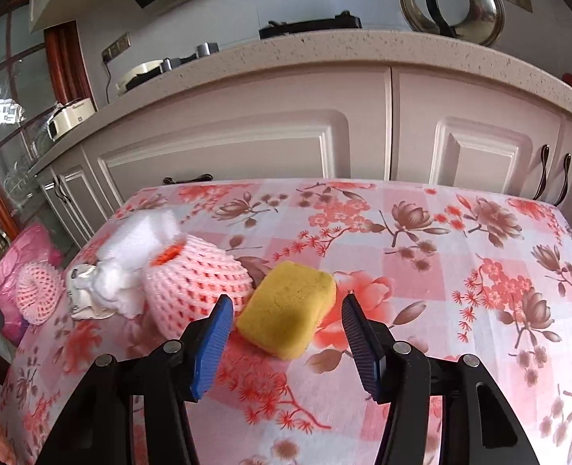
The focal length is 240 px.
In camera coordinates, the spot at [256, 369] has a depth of 15.2 centimetres.
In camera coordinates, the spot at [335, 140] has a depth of 32.3 centimetres.
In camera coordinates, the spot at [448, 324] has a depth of 14.7 centimetres.
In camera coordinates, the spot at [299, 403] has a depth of 12.9 centimetres.
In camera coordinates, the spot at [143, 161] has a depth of 45.1 centimetres.
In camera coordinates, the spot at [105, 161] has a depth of 49.1 centimetres.
